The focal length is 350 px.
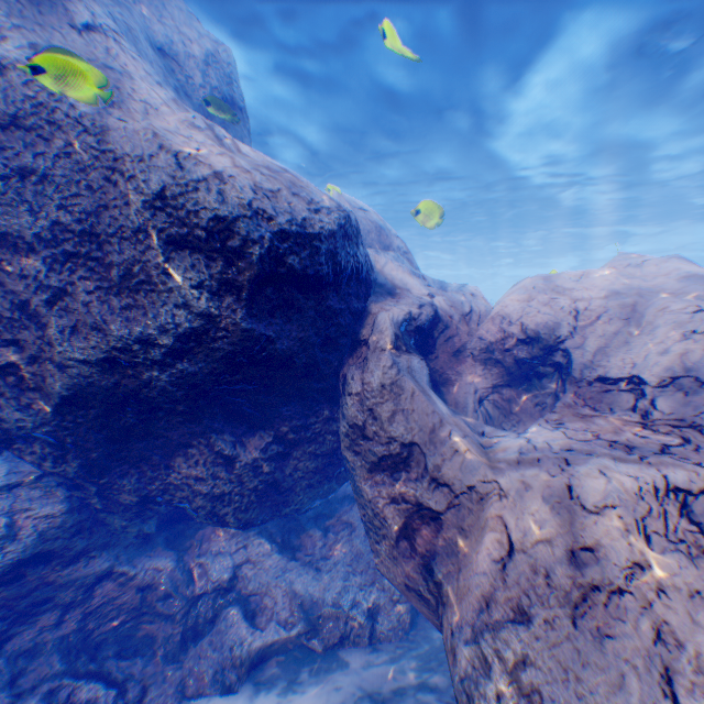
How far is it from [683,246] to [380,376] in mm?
35559

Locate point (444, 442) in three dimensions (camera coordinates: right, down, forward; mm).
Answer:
(1179, 1151, 4465)

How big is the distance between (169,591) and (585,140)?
18311mm

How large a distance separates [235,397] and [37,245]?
8.95 feet

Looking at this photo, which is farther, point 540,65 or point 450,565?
point 540,65

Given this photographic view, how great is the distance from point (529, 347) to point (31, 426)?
6858 mm

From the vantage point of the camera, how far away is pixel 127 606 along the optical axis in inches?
216

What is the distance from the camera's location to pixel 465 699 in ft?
10.4

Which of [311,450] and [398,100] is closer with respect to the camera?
[311,450]

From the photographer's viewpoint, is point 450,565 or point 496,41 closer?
point 450,565

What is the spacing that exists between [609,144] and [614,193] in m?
5.74

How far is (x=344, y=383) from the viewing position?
199 inches

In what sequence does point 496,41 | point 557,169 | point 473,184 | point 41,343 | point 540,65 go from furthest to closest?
point 473,184, point 557,169, point 540,65, point 496,41, point 41,343

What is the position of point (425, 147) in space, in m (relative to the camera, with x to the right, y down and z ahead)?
(2.99, -8.35, 14.41)

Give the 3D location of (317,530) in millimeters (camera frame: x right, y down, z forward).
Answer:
(-679, 3505, 6902)

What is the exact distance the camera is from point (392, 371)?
4668 millimetres

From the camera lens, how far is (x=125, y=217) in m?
3.58

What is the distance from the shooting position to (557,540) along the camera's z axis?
3408 millimetres

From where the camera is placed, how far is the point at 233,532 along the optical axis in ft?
20.6

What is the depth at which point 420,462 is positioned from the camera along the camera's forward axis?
4609mm

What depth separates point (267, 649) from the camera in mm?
5402

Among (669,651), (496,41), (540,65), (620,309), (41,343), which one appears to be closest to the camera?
(669,651)

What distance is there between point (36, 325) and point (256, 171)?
2.90 meters
